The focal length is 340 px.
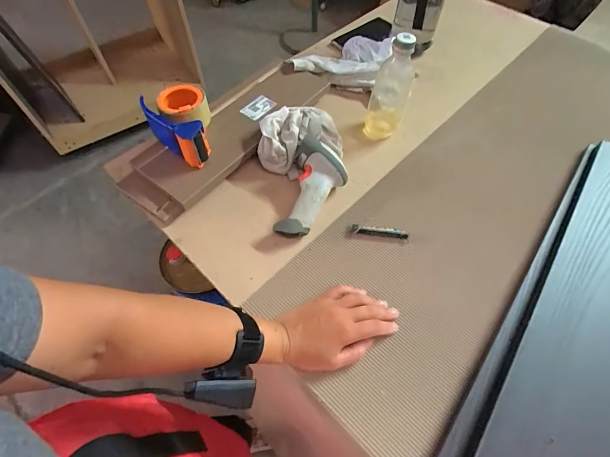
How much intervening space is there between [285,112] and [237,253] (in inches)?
9.76

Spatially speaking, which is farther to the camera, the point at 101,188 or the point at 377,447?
the point at 101,188

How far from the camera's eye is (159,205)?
0.528 metres

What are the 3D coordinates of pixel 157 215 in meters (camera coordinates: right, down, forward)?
(-0.227, -0.019, 0.524)

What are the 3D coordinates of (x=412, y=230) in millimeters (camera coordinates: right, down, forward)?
(167, 3, 533)

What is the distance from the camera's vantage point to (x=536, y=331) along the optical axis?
0.422 metres

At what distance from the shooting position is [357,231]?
1.700 feet

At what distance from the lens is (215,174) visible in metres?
0.536

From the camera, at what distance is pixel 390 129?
2.083 feet

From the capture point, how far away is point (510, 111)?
0.691 meters

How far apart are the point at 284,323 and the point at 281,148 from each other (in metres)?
0.285

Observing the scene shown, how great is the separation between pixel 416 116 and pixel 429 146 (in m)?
0.070

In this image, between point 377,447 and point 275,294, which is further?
point 275,294

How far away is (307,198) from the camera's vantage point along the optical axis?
51.4 cm

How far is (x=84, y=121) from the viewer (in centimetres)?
147.0

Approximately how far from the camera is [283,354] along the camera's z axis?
0.396 m

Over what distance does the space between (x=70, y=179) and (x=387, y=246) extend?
1.479 meters

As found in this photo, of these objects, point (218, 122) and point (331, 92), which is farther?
point (331, 92)

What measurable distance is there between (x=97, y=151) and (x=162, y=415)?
1.515 m

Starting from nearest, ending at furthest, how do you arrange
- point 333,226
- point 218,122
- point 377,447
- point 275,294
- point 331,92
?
point 377,447
point 275,294
point 333,226
point 218,122
point 331,92

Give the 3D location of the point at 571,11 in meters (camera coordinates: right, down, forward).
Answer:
(1.539, -1.258, 1.975)

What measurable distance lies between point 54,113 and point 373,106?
4.673 ft

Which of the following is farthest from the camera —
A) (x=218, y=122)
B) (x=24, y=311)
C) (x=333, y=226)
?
(x=218, y=122)
